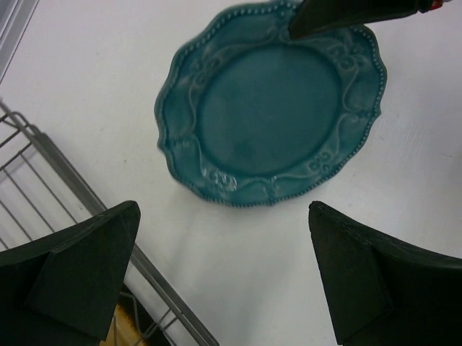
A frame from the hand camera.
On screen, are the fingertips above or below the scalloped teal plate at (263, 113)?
Below.
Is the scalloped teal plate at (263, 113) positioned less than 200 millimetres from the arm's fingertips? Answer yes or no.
Yes.
